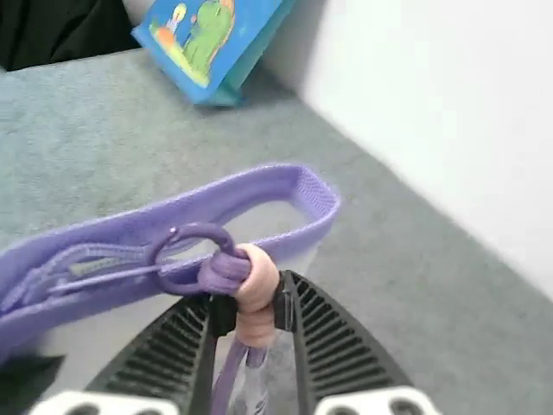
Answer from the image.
Operator: depth from camera for the blue box seen at [212, 35]
[A] 2.0 in
[B] 9.3 in
[C] 4.4 in
[D] 19.9 in
Robot: [D]
Operator: What is the depth value of pixel [344, 260]?
[A] 50.1 in
[B] 15.5 in
[C] 8.6 in
[D] 27.9 in
Robot: [B]
Operator: Of pixel [407, 363] and pixel [206, 370], which lies nearer to the camera?
[A] pixel [206, 370]
[B] pixel [407, 363]
Robot: [A]
Operator: how far away is pixel [379, 66] from the camera in this shot
[A] 5.8 in
[B] 18.8 in
[C] 10.5 in
[D] 33.8 in
Robot: [B]
Operator: distance camera pixel [426, 357]
[A] 13.3 in
[B] 25.5 in
[C] 7.0 in
[D] 3.6 in
Robot: [A]
Operator: Is pixel [446, 47] more distant from the camera than 7 in?
[A] Yes
[B] No
Robot: [A]
Operator: Judging from the image, how far is the blue box seen at [212, 35] from pixel [206, 370]?
[A] 4.8 in
[B] 9.7 in
[C] 39.4 in
[D] 19.5 in
Robot: [D]
